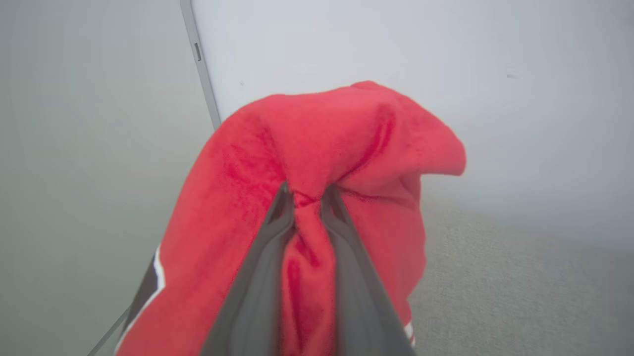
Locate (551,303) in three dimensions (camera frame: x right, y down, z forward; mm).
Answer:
(261, 147, 249)

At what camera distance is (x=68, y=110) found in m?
0.354

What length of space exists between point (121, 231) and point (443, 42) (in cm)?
69.1

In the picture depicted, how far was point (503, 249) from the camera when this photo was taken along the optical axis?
1.021 feet

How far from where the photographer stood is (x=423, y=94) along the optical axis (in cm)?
43.7

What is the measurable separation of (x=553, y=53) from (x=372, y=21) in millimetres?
272

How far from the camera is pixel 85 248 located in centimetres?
42.2

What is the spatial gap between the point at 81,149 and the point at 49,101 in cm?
8.5

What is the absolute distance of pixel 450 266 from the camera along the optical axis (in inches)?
11.37

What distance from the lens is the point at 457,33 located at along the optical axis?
36.6 centimetres

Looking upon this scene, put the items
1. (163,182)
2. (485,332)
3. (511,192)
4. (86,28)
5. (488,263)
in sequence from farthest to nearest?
(163,182)
(511,192)
(86,28)
(488,263)
(485,332)

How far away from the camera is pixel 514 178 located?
1.443ft

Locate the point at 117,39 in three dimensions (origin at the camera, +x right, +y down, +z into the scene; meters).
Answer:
(-0.330, -0.221, 0.391)

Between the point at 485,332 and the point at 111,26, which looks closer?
the point at 485,332

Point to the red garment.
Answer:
(336,143)

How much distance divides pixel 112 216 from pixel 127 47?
313 millimetres

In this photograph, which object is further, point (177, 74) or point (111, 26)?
point (177, 74)

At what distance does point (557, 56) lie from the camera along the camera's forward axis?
0.324 m
